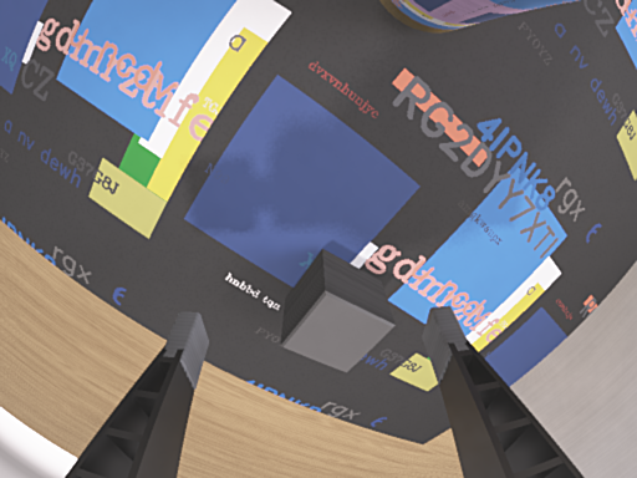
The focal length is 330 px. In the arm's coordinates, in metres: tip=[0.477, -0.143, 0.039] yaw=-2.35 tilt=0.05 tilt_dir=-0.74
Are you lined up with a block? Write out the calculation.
Block: pixel (335, 313)
Going straight down, the gripper lands at: (313, 232)
Gap right in the picture ≈ 0.010 m
Gap up in the picture ≈ -0.023 m
Picture right, in the arm's axes = (cos(yaw), sin(yaw)) = (cos(-2.35), sin(-2.35)) = (-0.703, -0.711)
Picture up, in the arm's axes = (-sin(yaw), cos(yaw)) = (0.711, -0.703)
Move = gap right * picture right + gap up * picture up = 0.010 * (-0.703, -0.711) + (-0.023) * (0.711, -0.703) = (-0.023, 0.009) m
Goal = tip + move = (0.477, -0.143) + (-0.023, 0.009) = (0.454, -0.134) m
Distance to move = sqrt((-0.023)^2 + 0.009^2) = 0.025 m
Lined up (within 0.02 m)? 0.025 >= 0.02, so no
